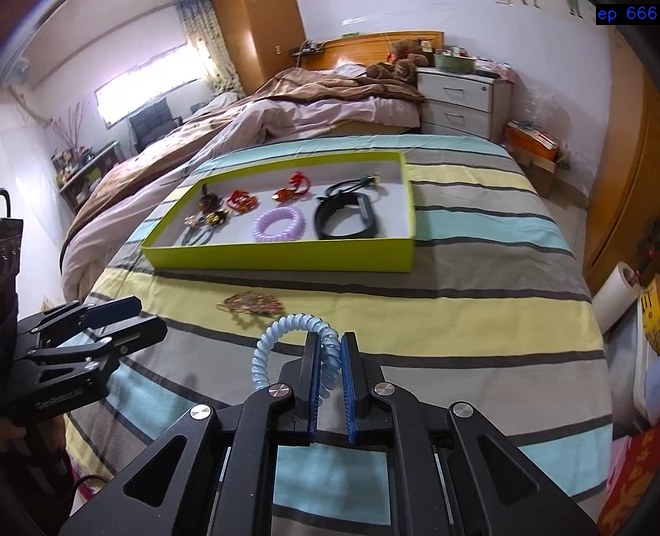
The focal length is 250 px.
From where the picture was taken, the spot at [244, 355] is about 16.3 centimeters away.
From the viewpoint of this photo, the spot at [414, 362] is 14.0 centimeters away.
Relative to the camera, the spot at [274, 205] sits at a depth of 27.4 centimeters.
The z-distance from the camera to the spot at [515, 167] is 26.3 centimeters.
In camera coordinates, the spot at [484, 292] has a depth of 15.8 centimeters.
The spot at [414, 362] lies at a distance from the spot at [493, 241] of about 13.0 centimeters.
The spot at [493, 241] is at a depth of 18.5 centimeters.
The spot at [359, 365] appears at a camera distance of 9.2 centimeters.
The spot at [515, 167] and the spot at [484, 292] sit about 24.9 centimeters from each other.
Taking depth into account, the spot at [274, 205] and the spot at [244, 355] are 17.4 centimeters apart.
